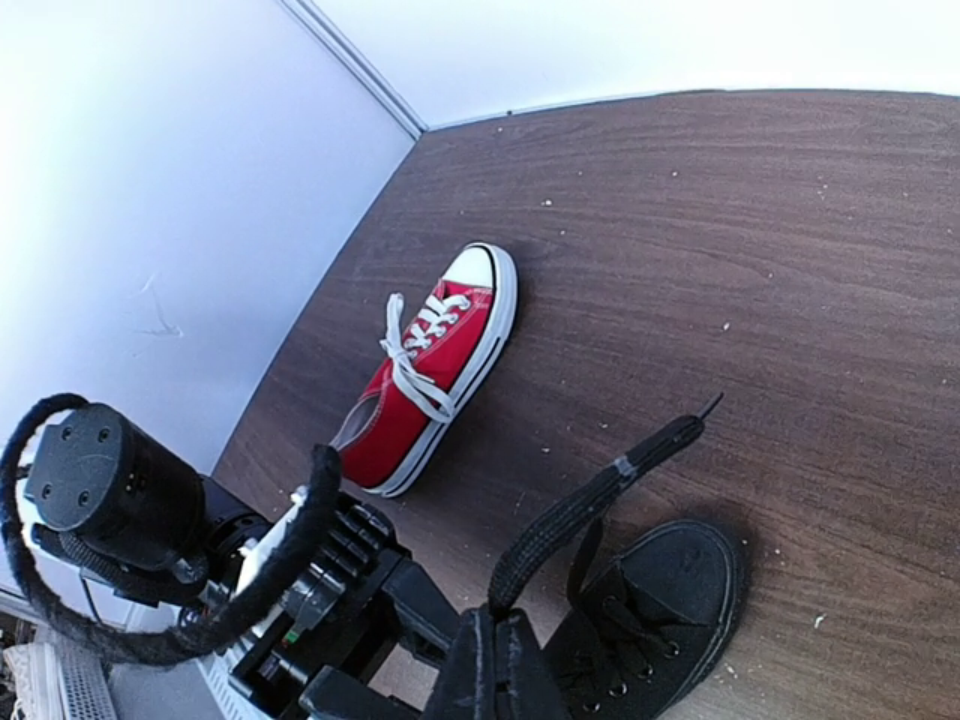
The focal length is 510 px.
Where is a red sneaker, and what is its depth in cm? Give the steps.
Pixel: (438, 363)
Edge pixels: (364, 487), (485, 244)
Size in the image = √((485 - 364)² + (487 - 244)²) = 271 px
True size ≈ 23.9 cm
Depth = focal length × true size / size in the image = 510 × 23.9 / 271 = 45.0 cm
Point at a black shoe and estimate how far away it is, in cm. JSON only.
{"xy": [648, 629], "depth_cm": 22.5}
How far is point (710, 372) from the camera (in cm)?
32.5
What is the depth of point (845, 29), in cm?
32.4
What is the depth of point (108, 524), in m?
0.148
